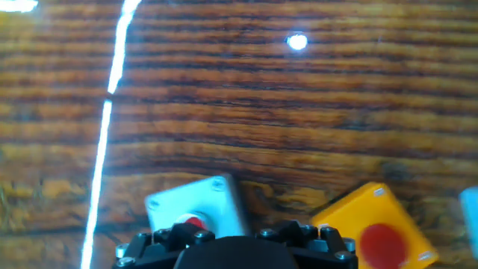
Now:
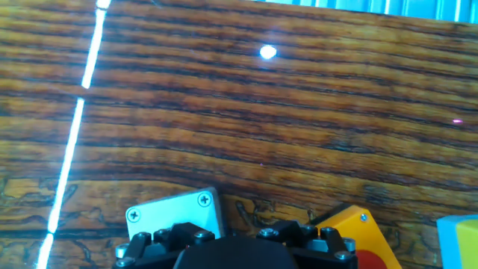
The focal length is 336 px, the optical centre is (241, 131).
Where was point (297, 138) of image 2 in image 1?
[308, 119]
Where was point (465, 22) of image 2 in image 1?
out of view
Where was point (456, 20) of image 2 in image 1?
out of view
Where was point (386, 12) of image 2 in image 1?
out of view
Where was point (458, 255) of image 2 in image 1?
out of view
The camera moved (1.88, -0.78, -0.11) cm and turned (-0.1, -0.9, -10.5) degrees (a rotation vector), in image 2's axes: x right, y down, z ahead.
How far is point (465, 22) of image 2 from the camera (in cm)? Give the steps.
Same point in image 1: out of view, so can't triangulate
Depth ~ 38.0 cm
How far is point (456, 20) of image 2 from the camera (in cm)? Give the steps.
Same point in image 1: out of view, so can't triangulate
Depth ~ 38.0 cm
